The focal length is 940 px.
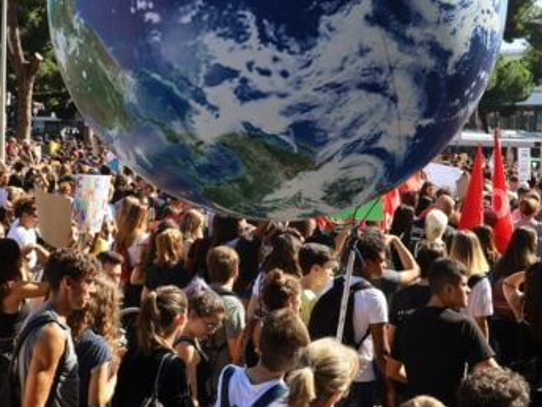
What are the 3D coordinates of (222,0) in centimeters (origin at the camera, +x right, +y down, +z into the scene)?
(-10, -42, 194)

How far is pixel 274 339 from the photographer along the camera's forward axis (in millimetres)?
3921

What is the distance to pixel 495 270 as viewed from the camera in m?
6.89

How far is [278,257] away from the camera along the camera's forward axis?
19.8 ft

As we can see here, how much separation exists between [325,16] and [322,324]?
4.00 m

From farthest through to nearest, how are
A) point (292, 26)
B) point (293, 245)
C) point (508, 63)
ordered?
point (508, 63) → point (293, 245) → point (292, 26)

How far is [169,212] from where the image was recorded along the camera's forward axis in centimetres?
1066

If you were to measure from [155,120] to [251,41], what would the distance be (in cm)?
30

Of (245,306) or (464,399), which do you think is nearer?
(464,399)

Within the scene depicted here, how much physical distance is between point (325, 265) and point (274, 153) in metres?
4.15

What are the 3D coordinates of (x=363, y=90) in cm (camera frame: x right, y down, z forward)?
(20, -25, 203)

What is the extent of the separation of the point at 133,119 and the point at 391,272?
497cm

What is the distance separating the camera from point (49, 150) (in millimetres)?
32276

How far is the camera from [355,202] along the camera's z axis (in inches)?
90.7

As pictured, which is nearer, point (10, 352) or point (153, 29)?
point (153, 29)

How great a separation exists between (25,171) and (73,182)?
5.20 m

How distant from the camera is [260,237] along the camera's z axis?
8.21 metres

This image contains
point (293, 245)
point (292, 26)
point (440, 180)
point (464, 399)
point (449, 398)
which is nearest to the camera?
point (292, 26)

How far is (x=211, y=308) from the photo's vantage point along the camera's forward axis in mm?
4733

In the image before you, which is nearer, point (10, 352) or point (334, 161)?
point (334, 161)

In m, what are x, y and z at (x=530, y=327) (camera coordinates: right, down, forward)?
(1.70, 0.81, 6.15)

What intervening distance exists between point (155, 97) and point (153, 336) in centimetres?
238

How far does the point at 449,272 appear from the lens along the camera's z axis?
4.98 meters
